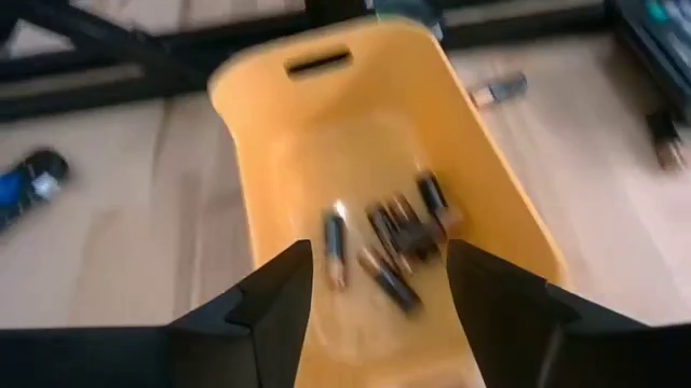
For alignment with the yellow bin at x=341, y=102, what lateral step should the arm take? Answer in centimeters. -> 1.9 left
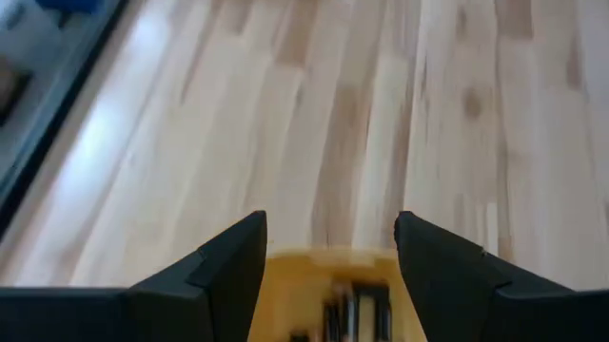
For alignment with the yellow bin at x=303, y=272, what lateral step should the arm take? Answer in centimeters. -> 1.3 left
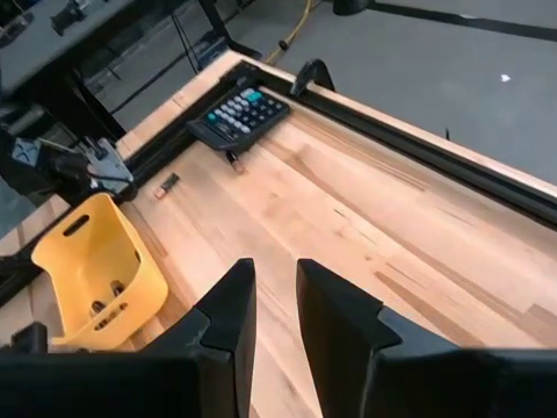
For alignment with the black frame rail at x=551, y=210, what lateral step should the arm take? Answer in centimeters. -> 26.8 right
